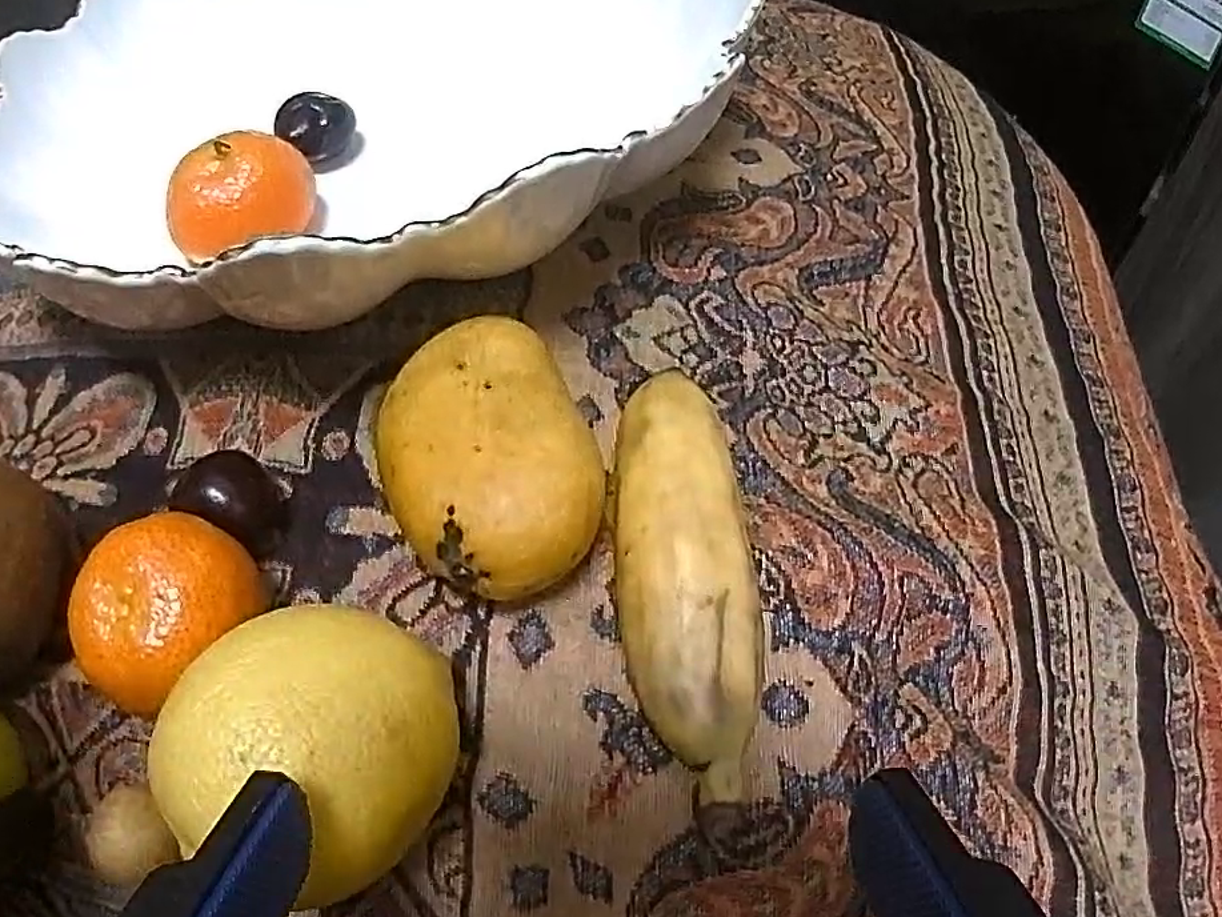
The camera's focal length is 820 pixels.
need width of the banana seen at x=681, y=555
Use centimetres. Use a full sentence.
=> A gripper closing on the banana seen at x=681, y=555 needs an opening of about 2.9 cm.
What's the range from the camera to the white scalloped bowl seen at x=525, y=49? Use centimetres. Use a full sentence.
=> From the lens, the white scalloped bowl seen at x=525, y=49 is about 27.9 cm away.
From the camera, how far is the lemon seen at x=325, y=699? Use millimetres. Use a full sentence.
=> The distance from the camera to the lemon seen at x=325, y=699 is 128 mm.
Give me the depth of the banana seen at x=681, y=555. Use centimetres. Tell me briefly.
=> The banana seen at x=681, y=555 sits 16.6 cm from the camera.
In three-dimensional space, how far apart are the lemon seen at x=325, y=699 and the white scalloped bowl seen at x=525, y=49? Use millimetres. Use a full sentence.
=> Going straight from the lemon seen at x=325, y=699 to the white scalloped bowl seen at x=525, y=49 covers 269 mm.
